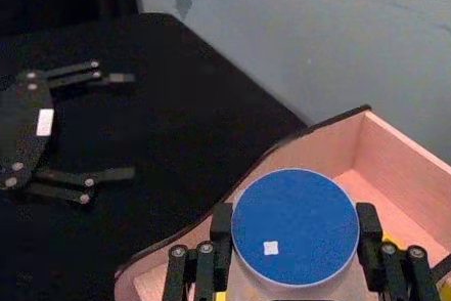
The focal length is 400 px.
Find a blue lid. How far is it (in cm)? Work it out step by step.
Location: (295, 219)
Opposite edges: (232, 227), (358, 227)
Size in pixels = 358 - 232 = 126 px
True size ~ 4.5 cm
Depth = focal length * true size / size in pixels = 400 * 4.5 / 126 = 14.3 cm
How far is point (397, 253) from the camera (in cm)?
13.7
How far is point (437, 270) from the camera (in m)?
0.19
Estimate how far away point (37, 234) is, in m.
0.34
